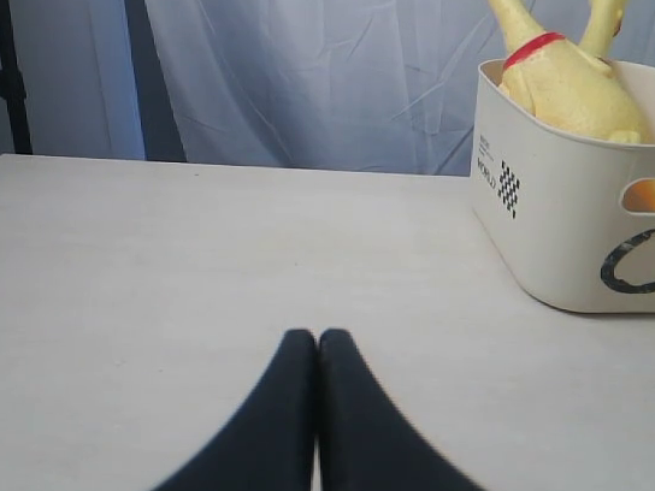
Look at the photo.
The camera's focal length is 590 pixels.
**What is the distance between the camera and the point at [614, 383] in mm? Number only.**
404

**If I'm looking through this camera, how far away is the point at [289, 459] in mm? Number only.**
74

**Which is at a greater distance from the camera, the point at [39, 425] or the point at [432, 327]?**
point at [432, 327]

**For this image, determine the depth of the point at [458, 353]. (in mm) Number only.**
424

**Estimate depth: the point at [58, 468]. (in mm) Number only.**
331

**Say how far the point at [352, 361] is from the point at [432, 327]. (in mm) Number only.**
355

